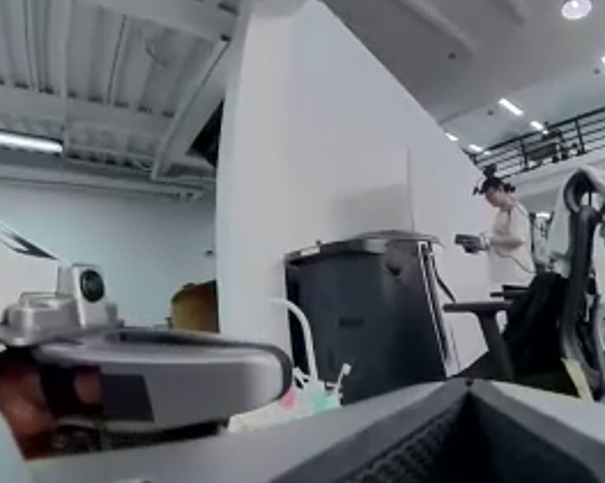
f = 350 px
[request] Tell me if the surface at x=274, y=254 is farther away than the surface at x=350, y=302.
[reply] Yes
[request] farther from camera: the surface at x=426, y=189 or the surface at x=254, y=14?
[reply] The surface at x=426, y=189
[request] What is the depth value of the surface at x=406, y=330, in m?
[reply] About 1.37 meters
